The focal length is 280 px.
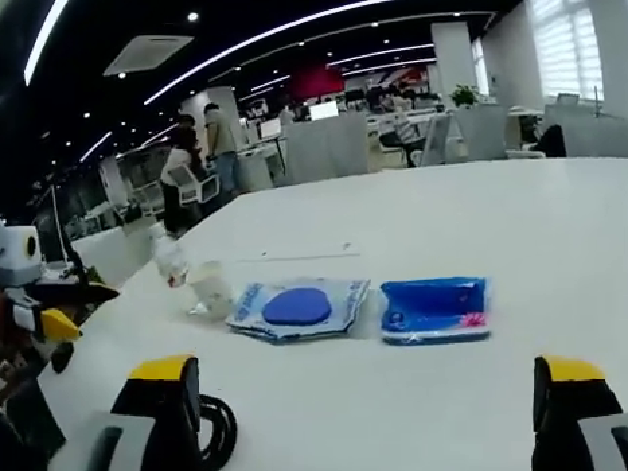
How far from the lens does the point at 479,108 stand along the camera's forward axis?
165.0cm

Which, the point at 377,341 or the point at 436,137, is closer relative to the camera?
the point at 377,341

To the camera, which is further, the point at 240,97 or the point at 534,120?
the point at 240,97

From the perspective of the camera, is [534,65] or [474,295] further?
[534,65]

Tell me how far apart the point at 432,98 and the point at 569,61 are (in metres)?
2.867

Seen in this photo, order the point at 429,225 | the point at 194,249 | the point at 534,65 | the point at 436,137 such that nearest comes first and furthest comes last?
the point at 429,225
the point at 194,249
the point at 436,137
the point at 534,65

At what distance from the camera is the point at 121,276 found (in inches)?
73.07

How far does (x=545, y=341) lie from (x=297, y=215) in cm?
70.8

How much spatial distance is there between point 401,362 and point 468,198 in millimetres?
513

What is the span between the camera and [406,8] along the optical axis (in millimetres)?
3527

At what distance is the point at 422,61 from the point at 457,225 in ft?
18.906

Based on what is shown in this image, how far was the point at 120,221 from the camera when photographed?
4.852 metres

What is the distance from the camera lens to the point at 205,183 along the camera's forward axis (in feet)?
10.975

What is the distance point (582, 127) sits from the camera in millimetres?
1025

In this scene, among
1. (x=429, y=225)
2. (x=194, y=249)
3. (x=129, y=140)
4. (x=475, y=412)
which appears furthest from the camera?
(x=129, y=140)

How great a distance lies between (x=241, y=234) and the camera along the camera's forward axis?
826 millimetres

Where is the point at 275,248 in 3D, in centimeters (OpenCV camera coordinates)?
(-9.3, 3.0, 67.5)

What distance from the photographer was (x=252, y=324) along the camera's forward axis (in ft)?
1.335

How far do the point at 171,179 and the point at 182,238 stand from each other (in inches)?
115.04

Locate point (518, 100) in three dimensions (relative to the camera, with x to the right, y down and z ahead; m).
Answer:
(3.362, -2.343, 3.476)

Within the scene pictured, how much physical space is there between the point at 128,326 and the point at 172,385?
595 mm

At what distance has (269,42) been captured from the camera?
425.4 centimetres

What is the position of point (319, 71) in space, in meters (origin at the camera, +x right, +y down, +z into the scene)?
(0.001, -1.982, 3.050)
